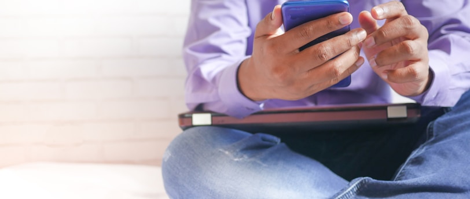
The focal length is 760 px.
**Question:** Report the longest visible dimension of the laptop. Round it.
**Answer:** approx. 36 centimeters

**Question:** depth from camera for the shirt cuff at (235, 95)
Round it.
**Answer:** approx. 113 centimeters

